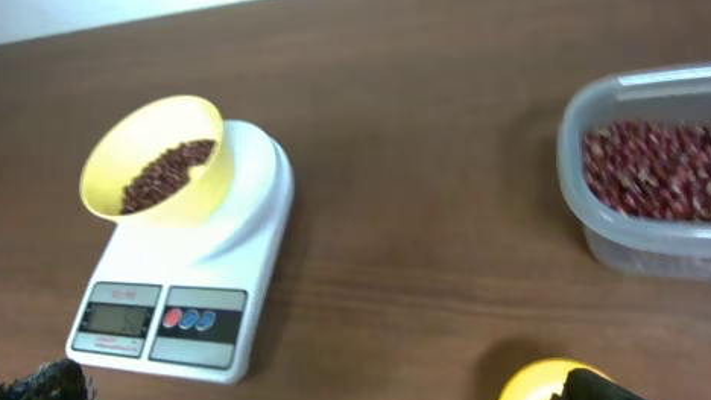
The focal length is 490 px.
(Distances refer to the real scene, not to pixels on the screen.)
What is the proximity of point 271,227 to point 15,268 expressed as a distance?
27.6cm

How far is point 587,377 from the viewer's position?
89 mm

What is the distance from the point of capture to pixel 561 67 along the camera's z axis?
43.0 cm

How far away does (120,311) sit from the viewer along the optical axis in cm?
36.3

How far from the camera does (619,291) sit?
0.999 feet

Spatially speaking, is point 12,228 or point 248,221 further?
point 12,228

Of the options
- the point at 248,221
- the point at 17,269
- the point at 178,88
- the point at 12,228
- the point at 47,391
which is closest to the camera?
the point at 47,391

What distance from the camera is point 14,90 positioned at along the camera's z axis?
669mm

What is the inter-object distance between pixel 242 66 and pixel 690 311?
1.534 feet

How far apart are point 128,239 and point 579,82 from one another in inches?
15.33

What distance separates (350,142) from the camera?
1.437 ft

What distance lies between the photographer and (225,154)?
358 millimetres

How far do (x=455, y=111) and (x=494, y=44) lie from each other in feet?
0.30

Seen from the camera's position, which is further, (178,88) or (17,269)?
(178,88)

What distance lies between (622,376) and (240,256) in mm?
252

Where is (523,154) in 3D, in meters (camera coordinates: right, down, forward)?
(0.128, -0.035, 0.385)

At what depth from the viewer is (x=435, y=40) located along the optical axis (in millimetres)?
495

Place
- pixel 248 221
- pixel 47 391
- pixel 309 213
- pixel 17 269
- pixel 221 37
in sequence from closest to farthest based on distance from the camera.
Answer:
pixel 47 391 < pixel 248 221 < pixel 309 213 < pixel 17 269 < pixel 221 37

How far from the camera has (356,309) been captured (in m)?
0.34

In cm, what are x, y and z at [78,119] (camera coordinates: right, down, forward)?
(-33.7, -9.8, 58.0)

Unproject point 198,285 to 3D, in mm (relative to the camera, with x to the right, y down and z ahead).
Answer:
(-116, 62, 355)

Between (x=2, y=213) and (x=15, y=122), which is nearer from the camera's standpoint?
(x=2, y=213)

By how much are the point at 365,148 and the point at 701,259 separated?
250 millimetres
